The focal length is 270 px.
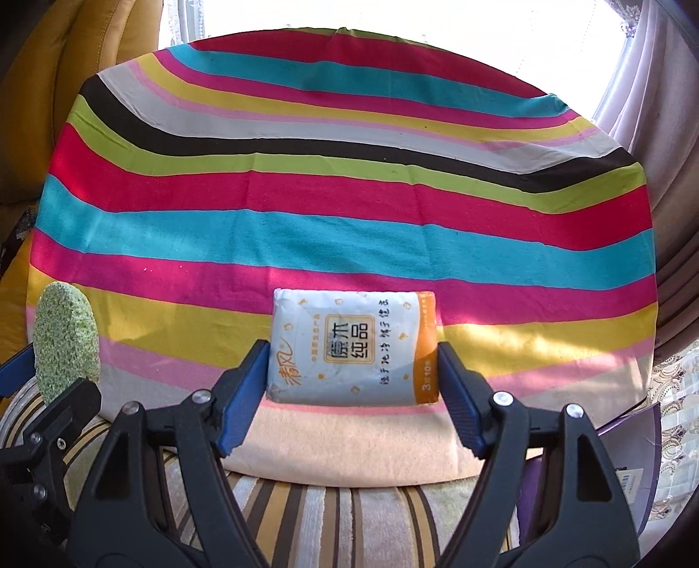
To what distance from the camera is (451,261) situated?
0.237 m

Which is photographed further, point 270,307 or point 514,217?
point 514,217

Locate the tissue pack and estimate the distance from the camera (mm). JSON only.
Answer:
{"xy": [354, 347], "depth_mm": 105}

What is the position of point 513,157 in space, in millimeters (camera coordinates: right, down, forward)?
(276, -196, 373)

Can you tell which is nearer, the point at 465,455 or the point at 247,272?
the point at 465,455

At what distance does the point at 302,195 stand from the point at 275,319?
0.186 metres

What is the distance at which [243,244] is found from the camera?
0.224 meters

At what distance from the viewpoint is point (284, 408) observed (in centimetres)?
15.7

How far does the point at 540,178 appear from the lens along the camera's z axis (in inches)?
13.45

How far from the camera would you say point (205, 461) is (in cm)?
4.6

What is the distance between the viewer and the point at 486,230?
0.891 feet

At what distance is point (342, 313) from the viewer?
0.111m

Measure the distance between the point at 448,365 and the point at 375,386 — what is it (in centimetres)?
3.0

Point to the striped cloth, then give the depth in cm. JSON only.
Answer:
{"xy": [349, 244], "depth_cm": 23.5}

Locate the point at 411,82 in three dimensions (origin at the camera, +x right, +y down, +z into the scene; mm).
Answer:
(109, -357, 409)

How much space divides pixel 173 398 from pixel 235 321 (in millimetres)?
78

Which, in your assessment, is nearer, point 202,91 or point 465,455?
point 465,455

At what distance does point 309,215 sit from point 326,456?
0.205m

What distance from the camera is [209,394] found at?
0.073 meters
